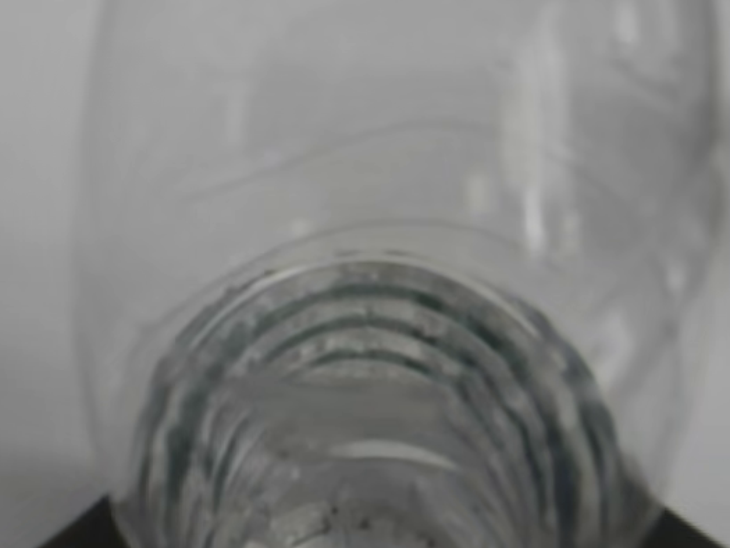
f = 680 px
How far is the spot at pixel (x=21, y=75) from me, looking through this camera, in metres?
0.321 m
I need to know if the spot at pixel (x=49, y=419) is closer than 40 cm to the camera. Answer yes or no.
Yes
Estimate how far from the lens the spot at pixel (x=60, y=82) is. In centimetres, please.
31.8 cm
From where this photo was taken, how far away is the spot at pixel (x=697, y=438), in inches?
7.3 in
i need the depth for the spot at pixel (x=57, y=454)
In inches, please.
7.1 in
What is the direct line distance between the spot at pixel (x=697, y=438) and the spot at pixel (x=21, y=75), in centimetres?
31.6 cm
